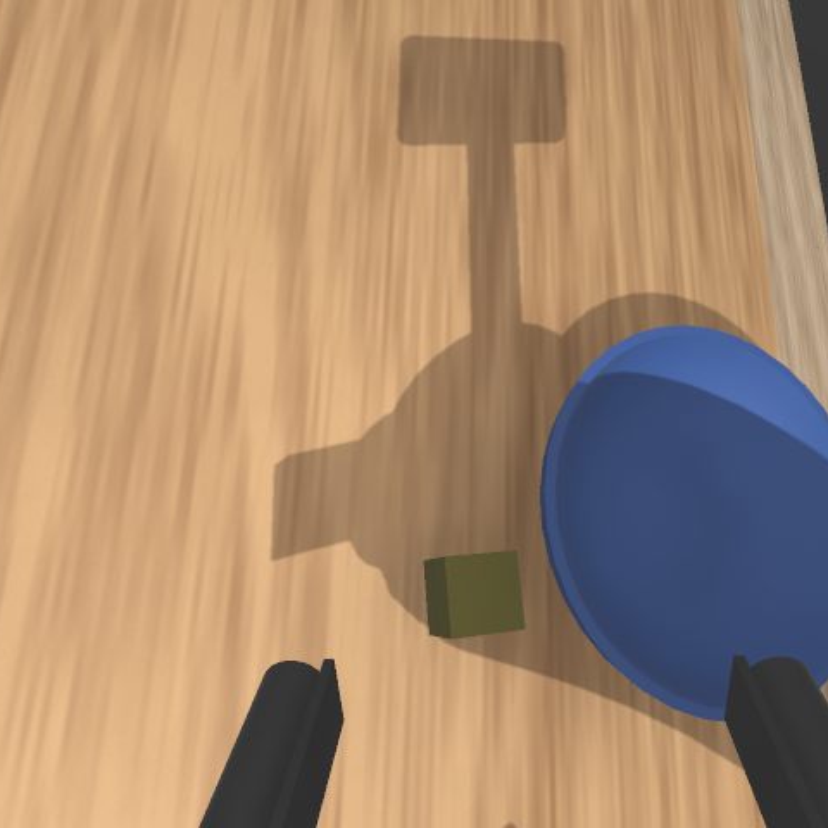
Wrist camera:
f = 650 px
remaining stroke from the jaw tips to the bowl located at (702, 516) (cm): 10.3
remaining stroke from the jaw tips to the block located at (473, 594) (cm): 5.2
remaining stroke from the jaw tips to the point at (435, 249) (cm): 13.1
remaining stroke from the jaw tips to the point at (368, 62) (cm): 16.5
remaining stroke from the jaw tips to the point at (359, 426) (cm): 8.7
